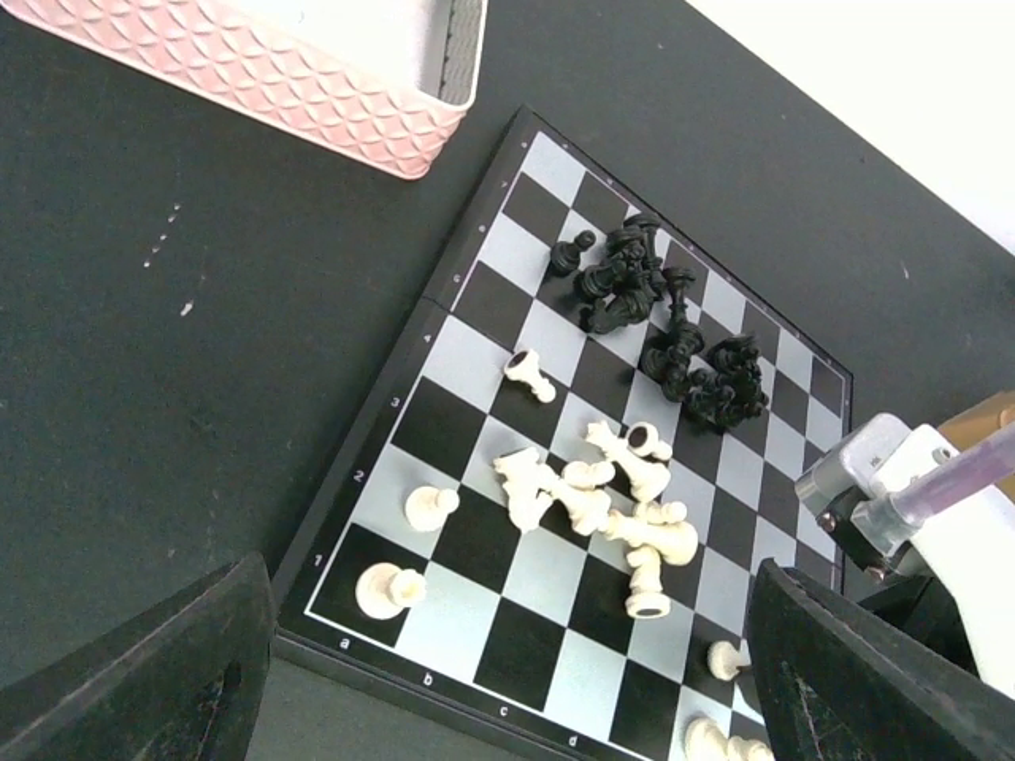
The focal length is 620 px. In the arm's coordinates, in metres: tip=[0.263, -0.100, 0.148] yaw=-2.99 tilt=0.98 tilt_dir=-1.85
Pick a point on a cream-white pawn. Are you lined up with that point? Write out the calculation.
Cream-white pawn: at (389, 590)
Going straight down, the gripper lands at: (304, 623)
Offset right in the picture ≈ 0.018 m
Offset up in the picture ≈ 0.009 m
Picture right, in the arm's axes = (cos(yaw), sin(yaw)) = (cos(-2.99), sin(-2.99)) = (-0.989, -0.151)
Picture up, in the arm's axes = (-sin(yaw), cos(yaw)) = (0.151, -0.989)
Move = offset right * picture right + offset up * picture up = 0.018 * (-0.989, -0.151) + 0.009 * (0.151, -0.989) = (-0.016, -0.012) m
Target = tip + move = (0.263, -0.100) + (-0.016, -0.012) = (0.247, -0.112) m
Distance to move = sqrt((-0.016)^2 + (-0.012)^2) = 0.02000 m
Lined up (within 0.02 m)? 0.02000 >= 0.02, so no
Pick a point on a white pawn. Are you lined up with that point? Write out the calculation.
White pawn: at (428, 506)
Going straight down, the gripper lands at: (304, 623)
Offset right in the picture ≈ 0.036 m
Offset up in the picture ≈ 0.040 m
Picture right, in the arm's axes = (cos(yaw), sin(yaw)) = (cos(-2.99), sin(-2.99)) = (-0.989, -0.151)
Picture up, in the arm's axes = (-sin(yaw), cos(yaw)) = (0.151, -0.989)
Move = offset right * picture right + offset up * picture up = 0.036 * (-0.989, -0.151) + 0.040 * (0.151, -0.989) = (-0.030, -0.045) m
Target = tip + move = (0.263, -0.100) + (-0.030, -0.045) = (0.233, -0.145) m
Distance to move = sqrt((-0.030)^2 + (-0.045)^2) = 0.054 m
Lined up (within 0.02 m)? 0.054 >= 0.02, so no
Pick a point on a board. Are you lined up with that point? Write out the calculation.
Board: at (519, 650)
Going straight down, the gripper lands at: (304, 623)
Offset right in the picture ≈ 0.079 m
Offset up in the picture ≈ -0.007 m
Picture right, in the arm's axes = (cos(yaw), sin(yaw)) = (cos(-2.99), sin(-2.99)) = (-0.989, -0.151)
Picture up, in the arm's axes = (-sin(yaw), cos(yaw)) = (0.151, -0.989)
Move = offset right * picture right + offset up * picture up = 0.079 * (-0.989, -0.151) + (-0.007) * (0.151, -0.989) = (-0.079, -0.005) m
Target = tip + move = (0.263, -0.100) + (-0.079, -0.005) = (0.184, -0.105) m
Distance to move = sqrt((-0.079)^2 + (-0.005)^2) = 0.079 m
Lined up (within 0.02 m)? 0.079 >= 0.02, so no
